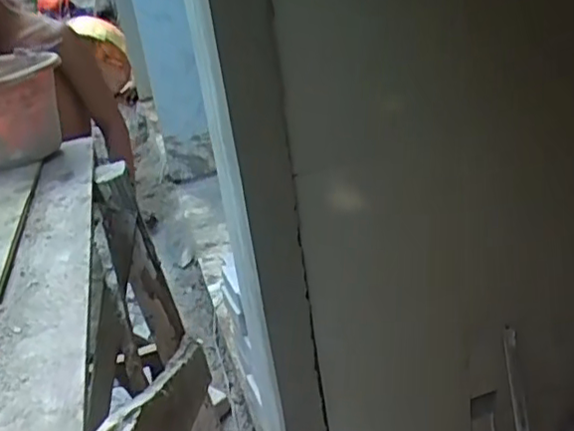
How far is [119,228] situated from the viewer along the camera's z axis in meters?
1.10

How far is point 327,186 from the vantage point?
117.5cm

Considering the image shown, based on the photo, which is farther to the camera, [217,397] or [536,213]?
[217,397]

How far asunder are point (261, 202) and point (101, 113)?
851 mm

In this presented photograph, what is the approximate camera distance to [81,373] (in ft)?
1.86

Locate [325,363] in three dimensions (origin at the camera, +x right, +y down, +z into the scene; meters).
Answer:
(0.100, 0.381, 1.599)

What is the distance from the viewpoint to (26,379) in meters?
0.58

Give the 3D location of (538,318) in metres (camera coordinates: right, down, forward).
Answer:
(0.612, 0.249, 1.492)

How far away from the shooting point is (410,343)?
5.088 feet

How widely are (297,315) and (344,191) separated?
0.35 m

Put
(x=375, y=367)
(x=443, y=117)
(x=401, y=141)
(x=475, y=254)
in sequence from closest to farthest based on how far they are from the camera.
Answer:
1. (x=443, y=117)
2. (x=401, y=141)
3. (x=475, y=254)
4. (x=375, y=367)

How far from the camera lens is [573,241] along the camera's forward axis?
130.7cm

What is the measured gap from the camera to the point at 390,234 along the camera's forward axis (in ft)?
4.11

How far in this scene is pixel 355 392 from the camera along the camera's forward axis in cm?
165.2

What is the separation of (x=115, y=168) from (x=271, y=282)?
401 millimetres

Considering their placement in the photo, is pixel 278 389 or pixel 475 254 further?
pixel 278 389

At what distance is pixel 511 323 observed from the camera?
4.913ft

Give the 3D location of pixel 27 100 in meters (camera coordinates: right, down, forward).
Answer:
(-0.442, -0.196, 1.095)

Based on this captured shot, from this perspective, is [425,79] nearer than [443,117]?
Yes

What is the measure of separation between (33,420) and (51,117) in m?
0.76

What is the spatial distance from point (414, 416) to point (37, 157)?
1135mm

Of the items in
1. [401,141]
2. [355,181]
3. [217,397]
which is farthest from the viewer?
[217,397]

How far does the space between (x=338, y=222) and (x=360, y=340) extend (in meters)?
0.42
